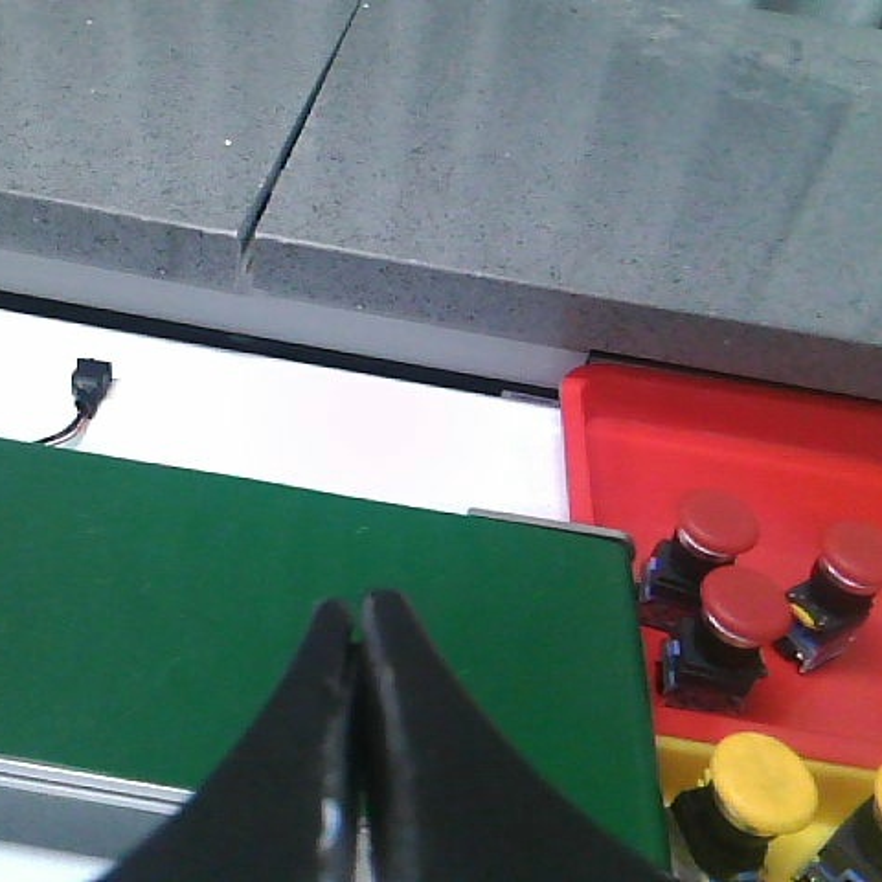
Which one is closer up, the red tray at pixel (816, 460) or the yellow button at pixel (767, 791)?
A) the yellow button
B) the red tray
A) the yellow button
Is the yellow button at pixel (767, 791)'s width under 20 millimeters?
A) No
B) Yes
A) No
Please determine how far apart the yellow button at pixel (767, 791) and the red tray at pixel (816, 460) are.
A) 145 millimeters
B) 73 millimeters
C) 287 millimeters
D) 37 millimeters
C) 287 millimeters
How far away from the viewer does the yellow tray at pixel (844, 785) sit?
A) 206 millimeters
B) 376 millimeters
B) 376 millimeters
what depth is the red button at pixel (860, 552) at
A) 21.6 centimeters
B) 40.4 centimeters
B) 40.4 centimeters
